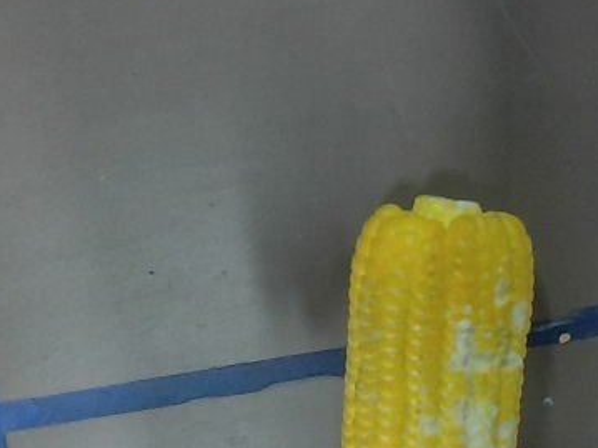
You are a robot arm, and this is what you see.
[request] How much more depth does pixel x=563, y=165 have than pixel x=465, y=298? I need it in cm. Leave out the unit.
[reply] 3.8
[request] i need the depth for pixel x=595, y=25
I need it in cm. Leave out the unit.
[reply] 21.8
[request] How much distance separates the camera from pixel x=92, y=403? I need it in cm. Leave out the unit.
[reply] 24.2
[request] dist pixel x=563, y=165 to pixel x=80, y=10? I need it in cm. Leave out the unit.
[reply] 14.7
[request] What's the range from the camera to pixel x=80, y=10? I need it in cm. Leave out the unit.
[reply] 23.1
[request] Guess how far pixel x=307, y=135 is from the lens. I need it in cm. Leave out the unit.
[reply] 22.8
